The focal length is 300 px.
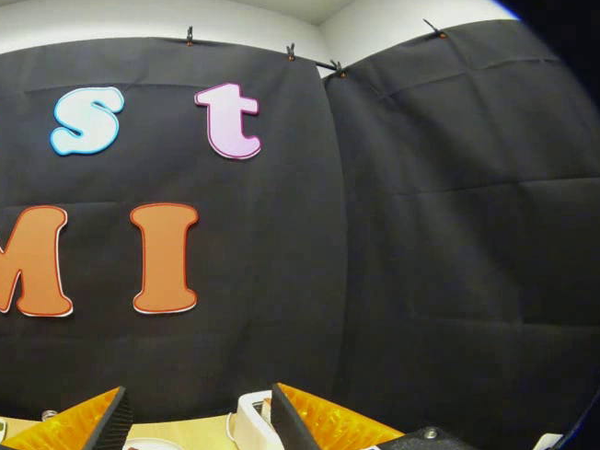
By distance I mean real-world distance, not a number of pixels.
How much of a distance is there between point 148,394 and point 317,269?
64.1cm

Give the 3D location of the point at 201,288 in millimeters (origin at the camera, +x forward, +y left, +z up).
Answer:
(690, 243, -182)

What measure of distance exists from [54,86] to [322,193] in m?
0.869

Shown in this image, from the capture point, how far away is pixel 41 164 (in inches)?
19.18

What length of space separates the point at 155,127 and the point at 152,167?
132mm

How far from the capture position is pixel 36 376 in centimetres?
41.5

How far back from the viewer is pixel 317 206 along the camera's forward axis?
894 mm

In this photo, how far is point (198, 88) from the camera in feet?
2.405

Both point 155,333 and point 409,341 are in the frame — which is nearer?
point 155,333

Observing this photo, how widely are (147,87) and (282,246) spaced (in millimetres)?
635

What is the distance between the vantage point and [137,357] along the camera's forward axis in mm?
583

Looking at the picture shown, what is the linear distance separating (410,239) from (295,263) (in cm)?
34.0

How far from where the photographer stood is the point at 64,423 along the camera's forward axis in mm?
59

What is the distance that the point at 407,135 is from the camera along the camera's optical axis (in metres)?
0.792

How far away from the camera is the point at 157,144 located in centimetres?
65.9

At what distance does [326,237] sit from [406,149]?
39.4cm

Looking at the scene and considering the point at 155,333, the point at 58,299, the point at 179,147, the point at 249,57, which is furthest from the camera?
the point at 249,57

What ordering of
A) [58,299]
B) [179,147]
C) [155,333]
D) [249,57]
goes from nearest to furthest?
[58,299], [155,333], [179,147], [249,57]

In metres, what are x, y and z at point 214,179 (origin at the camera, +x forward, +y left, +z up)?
(0.732, 0.215, 0.136)

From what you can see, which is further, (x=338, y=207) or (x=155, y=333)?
(x=338, y=207)

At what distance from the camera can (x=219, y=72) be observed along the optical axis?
2.547 ft

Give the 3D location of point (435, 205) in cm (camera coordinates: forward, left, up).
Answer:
(72.3, -37.0, 6.7)

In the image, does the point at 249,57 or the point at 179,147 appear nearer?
the point at 179,147
